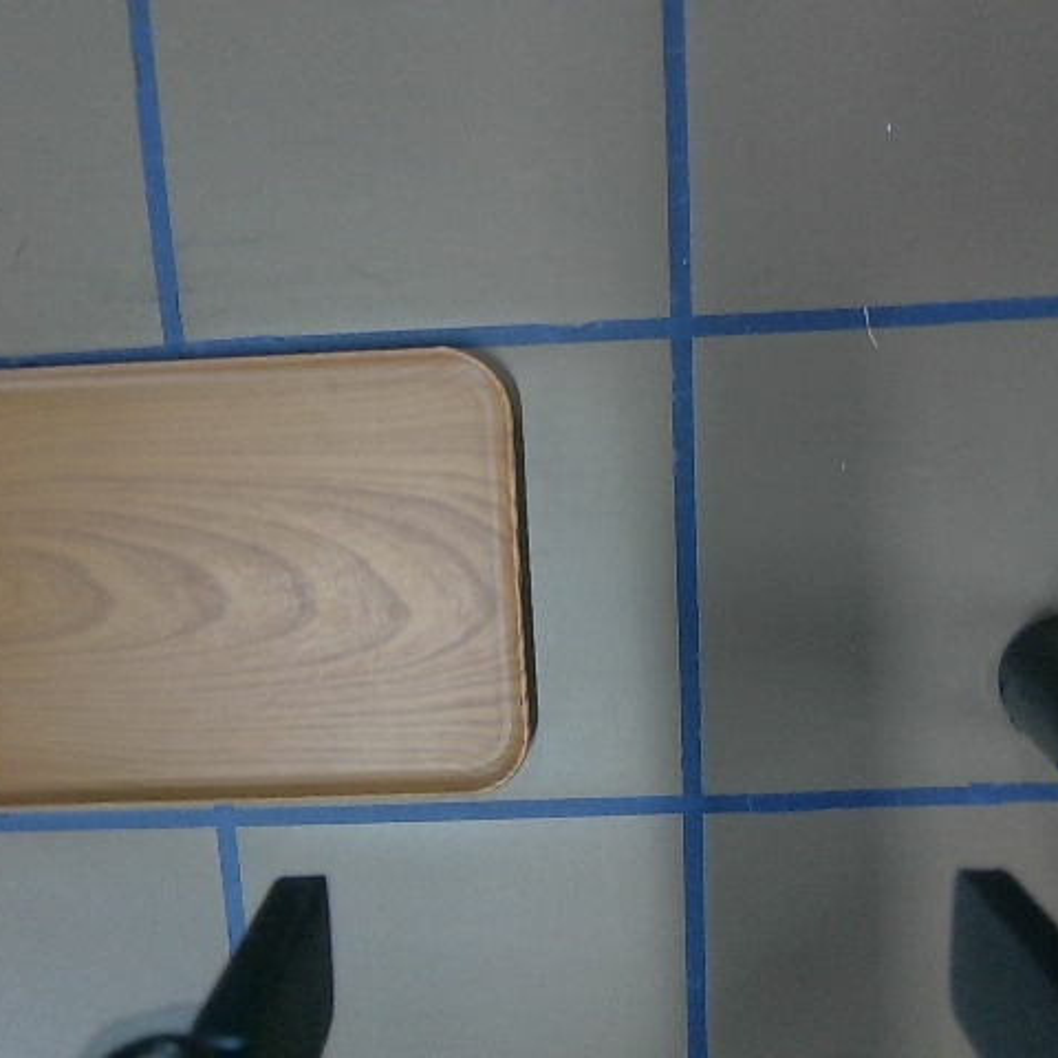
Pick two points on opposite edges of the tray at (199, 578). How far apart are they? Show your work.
Actual size ≈ 22.2 cm
Edges: (195, 363), (216, 798)
Size in the image = √((216 - 195)² + (798 - 363)²) = 436 px
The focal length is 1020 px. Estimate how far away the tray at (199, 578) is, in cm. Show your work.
Depth = focal length · actual size / size in the image = 1020 · 22.2 / 436 = 51.9 cm
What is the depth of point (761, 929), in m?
0.530
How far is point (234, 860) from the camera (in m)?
0.534
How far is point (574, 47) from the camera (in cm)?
46.0
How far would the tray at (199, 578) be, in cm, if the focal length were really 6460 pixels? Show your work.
Depth = focal length · actual size / size in the image = 6460 · 22.2 / 436 = 328.9 cm
